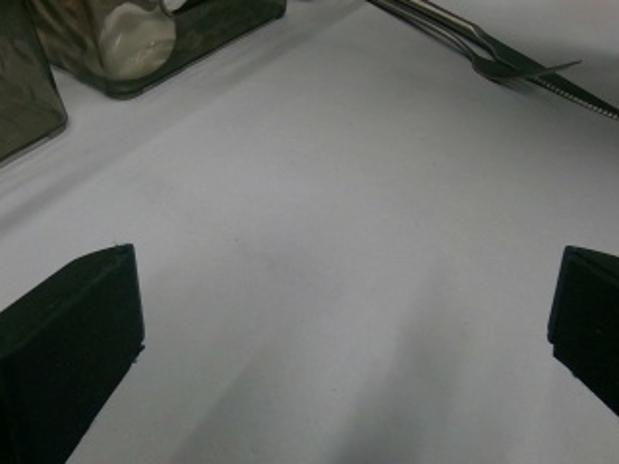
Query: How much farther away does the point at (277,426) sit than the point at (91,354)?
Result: 4.8 cm
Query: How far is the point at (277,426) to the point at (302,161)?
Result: 11.7 cm
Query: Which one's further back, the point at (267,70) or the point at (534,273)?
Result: The point at (267,70)
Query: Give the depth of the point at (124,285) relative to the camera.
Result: 7.9 cm
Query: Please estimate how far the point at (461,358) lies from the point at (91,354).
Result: 11.4 cm
